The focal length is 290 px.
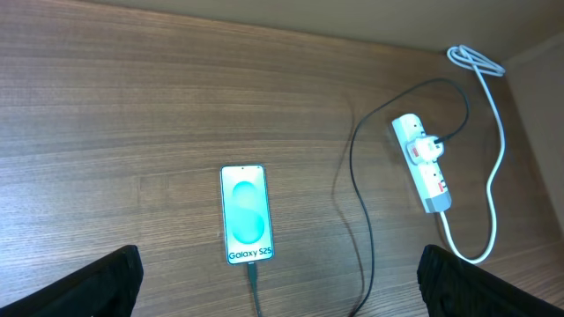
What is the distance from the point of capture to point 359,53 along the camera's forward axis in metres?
0.632

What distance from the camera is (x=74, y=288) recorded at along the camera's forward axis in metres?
0.065

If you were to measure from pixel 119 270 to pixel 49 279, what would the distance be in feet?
1.182

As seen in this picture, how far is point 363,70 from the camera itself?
621mm

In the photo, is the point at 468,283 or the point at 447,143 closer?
the point at 468,283

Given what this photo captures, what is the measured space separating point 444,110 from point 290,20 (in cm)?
42.5

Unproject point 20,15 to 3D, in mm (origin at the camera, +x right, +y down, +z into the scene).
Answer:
(-373, -205, 404)

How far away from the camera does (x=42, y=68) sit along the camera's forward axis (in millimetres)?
396

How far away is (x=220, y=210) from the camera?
1.413 ft

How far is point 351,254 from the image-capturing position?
489 millimetres

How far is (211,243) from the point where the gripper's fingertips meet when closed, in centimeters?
34.5

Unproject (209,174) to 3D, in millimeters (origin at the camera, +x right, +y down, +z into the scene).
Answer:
(-112, 24, 439)

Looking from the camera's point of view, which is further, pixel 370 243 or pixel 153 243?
pixel 370 243

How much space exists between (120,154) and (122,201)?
6.7 cm

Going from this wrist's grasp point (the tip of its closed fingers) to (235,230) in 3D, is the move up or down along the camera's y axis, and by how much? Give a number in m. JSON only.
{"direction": "down", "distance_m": 0.071}

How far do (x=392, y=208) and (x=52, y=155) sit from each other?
55.2 centimetres

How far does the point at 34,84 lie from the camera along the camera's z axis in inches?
15.21

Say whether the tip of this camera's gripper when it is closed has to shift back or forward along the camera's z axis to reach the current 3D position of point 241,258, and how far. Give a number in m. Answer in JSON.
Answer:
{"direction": "forward", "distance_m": 0.321}

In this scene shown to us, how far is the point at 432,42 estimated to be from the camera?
0.699 m

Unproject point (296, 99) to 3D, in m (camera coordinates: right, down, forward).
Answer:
(0.026, -0.111, 0.536)

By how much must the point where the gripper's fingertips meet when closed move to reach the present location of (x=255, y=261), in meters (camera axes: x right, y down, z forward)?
(-0.040, 0.117, 0.327)

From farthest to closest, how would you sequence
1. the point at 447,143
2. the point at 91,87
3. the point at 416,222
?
1. the point at 447,143
2. the point at 416,222
3. the point at 91,87

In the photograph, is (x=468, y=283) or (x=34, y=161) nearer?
(x=468, y=283)

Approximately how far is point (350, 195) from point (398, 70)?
0.342m

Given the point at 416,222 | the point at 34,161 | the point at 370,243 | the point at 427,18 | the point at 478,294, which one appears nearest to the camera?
the point at 478,294

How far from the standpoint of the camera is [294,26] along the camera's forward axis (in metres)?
0.576

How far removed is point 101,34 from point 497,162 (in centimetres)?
85.5
